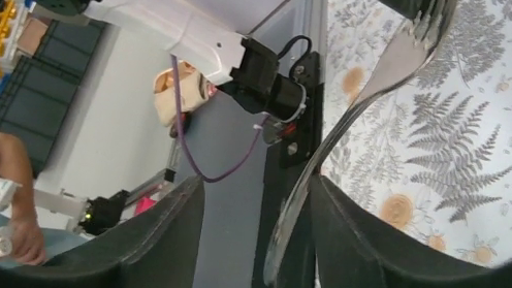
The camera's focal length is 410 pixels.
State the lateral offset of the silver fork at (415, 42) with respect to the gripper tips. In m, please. From here, 0.050m right.
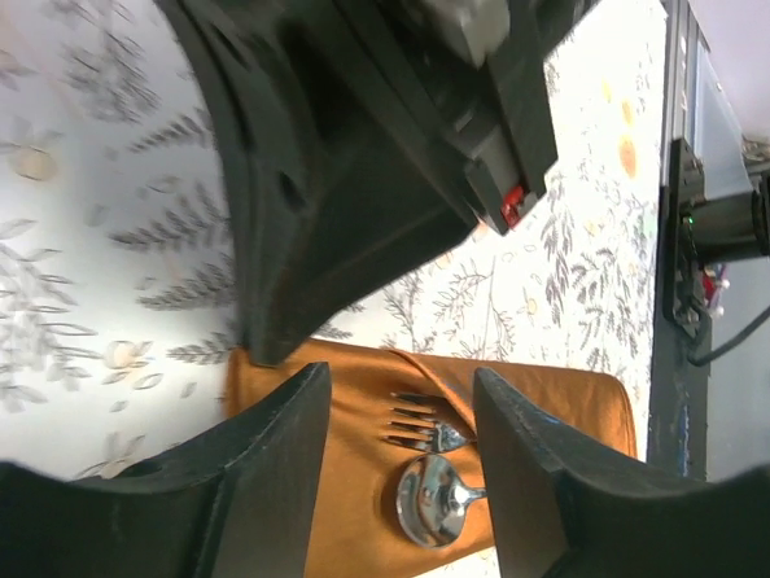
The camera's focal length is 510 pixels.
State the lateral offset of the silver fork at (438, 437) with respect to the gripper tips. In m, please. From here, 0.015m right.
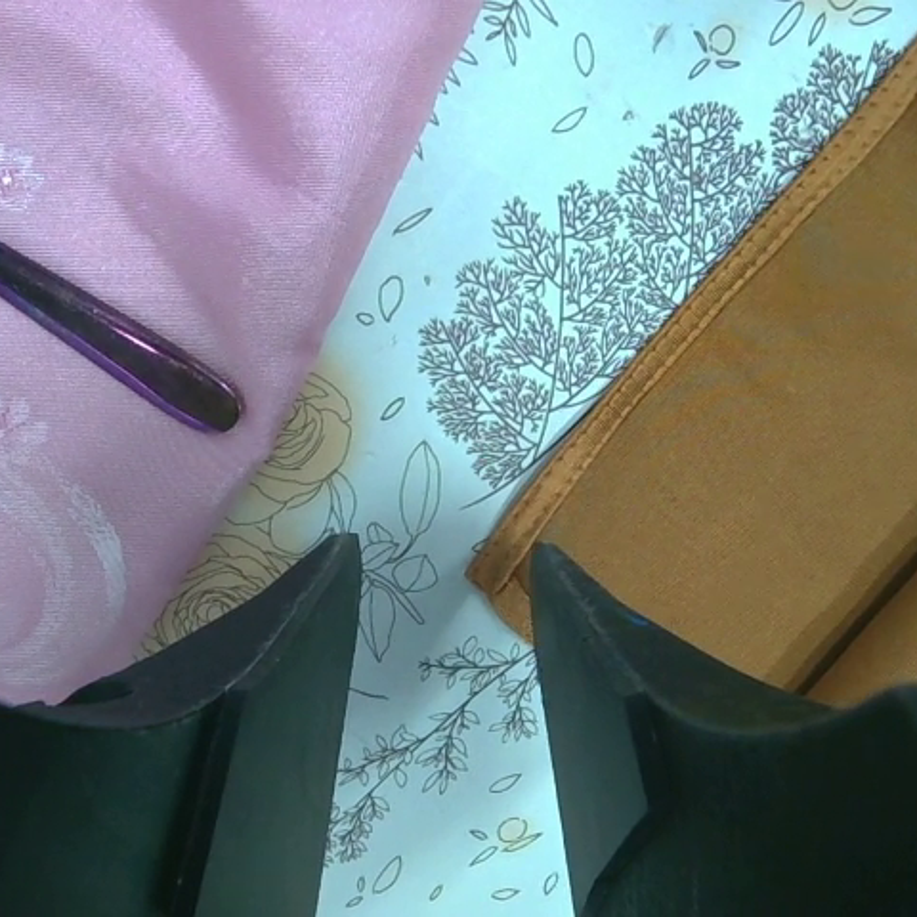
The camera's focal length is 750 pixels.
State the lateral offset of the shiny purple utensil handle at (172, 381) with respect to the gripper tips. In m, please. From here, 0.050m left.
